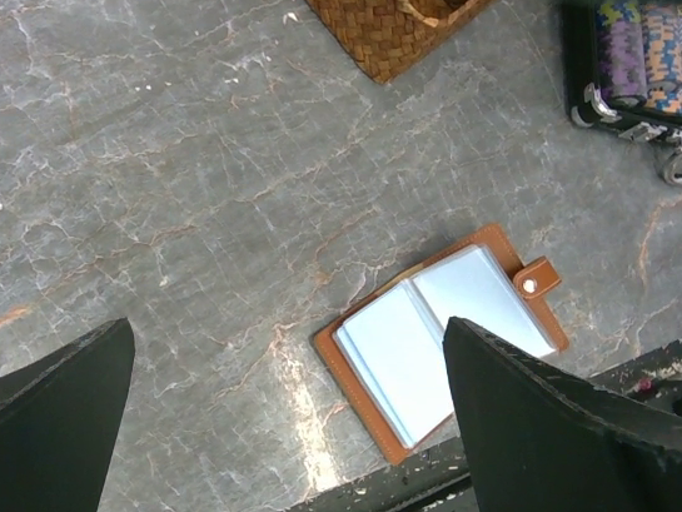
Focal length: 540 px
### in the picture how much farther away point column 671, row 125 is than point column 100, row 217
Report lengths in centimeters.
15.0

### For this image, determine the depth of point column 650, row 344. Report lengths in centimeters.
47.5

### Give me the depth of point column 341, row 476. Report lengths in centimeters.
35.5

